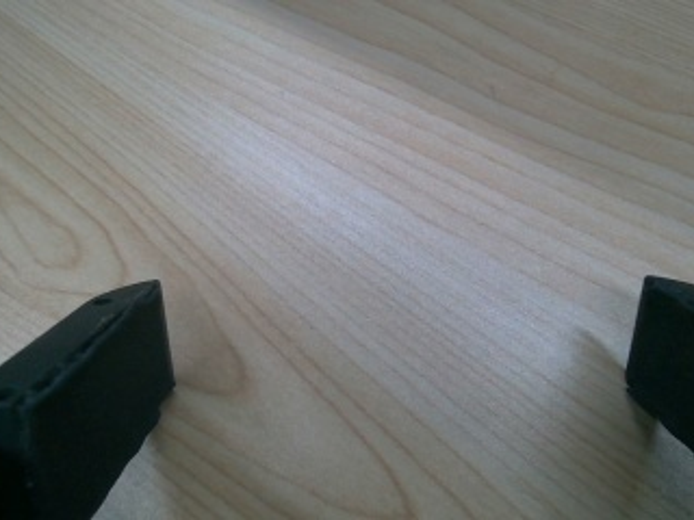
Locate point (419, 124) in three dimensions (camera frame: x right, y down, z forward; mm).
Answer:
(20, -37, 127)

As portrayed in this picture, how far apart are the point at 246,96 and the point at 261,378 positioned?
0.08 m

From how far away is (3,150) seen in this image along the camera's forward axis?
0.408ft

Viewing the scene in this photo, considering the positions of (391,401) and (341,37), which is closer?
(391,401)

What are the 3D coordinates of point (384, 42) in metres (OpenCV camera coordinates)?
(0.012, -0.066, 0.142)

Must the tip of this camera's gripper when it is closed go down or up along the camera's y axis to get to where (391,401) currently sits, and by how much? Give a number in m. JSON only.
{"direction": "down", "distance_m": 0.020}

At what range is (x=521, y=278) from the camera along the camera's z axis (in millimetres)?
106

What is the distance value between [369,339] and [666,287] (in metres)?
0.06

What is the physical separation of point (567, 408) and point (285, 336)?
5.9 cm

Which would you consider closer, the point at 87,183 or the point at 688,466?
the point at 688,466

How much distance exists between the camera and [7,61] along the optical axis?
13.9cm

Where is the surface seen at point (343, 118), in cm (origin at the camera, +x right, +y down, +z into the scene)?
(-0.1, -3.9, 12.8)

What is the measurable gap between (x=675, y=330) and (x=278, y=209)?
0.08 m

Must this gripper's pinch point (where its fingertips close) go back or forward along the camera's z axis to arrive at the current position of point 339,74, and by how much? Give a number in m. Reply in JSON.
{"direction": "forward", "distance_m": 0.024}

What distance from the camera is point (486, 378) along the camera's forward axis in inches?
3.79

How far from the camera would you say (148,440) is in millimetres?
91

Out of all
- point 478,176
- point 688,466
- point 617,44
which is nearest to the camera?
point 688,466

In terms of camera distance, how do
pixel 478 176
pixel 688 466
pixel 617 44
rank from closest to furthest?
pixel 688 466, pixel 478 176, pixel 617 44

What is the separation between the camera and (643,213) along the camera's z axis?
4.47 inches

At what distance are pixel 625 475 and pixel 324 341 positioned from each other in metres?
0.06

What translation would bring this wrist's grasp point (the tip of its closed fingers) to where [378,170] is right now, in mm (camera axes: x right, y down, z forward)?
(-3, -32, 8)

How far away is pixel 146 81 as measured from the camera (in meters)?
0.14

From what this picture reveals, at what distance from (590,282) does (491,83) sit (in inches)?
2.52

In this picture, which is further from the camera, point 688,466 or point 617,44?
point 617,44

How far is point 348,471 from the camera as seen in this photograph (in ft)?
0.29

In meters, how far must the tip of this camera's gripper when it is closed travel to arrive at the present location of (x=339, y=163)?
0.04

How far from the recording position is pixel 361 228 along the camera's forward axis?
0.369 feet
